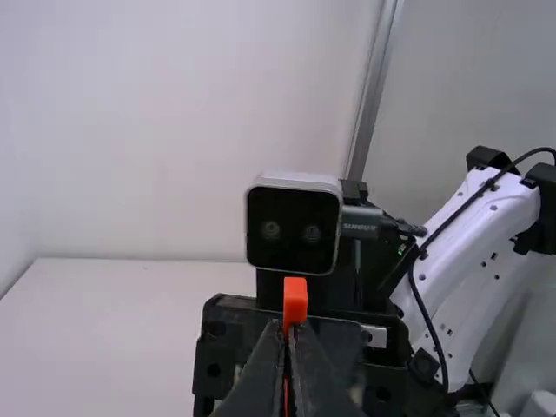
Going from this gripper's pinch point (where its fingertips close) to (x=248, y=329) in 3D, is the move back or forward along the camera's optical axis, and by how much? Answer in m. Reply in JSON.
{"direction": "forward", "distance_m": 0.053}

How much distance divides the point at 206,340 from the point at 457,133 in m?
0.944

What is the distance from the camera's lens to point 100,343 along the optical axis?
2.084ft

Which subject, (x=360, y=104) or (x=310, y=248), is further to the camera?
(x=360, y=104)

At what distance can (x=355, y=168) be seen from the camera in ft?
2.901

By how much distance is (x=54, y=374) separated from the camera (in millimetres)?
562

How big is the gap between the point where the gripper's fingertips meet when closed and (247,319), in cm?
6.1

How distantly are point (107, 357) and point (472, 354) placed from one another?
0.594 m

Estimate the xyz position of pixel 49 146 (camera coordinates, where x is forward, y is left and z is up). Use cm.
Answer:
(75.0, 52.8, 14.6)

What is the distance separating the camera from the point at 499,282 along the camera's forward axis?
1.239 feet

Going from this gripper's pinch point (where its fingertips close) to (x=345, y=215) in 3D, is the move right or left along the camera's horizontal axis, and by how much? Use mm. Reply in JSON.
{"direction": "right", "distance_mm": 27}

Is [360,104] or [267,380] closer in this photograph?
[267,380]

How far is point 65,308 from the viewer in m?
0.704

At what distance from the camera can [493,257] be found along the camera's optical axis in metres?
0.379

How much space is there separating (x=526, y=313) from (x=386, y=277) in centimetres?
122.2

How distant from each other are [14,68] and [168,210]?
42.4cm

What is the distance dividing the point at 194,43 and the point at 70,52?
0.809 ft

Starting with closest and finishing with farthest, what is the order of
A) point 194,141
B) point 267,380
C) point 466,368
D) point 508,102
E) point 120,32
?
point 267,380
point 466,368
point 120,32
point 194,141
point 508,102

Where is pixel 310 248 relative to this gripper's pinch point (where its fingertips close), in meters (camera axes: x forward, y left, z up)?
(0.052, -0.010, 0.018)

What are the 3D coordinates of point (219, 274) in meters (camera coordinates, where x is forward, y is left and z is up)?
(0.906, 0.177, -0.166)

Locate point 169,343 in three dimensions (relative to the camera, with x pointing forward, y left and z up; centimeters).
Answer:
(66.2, 22.7, -25.8)

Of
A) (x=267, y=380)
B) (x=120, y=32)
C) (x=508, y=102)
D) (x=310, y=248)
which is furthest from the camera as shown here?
(x=508, y=102)

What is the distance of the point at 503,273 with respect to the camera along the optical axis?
14.74 inches

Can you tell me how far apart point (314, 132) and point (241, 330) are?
2.481ft

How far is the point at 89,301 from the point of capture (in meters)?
0.734

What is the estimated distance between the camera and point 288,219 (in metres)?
0.143
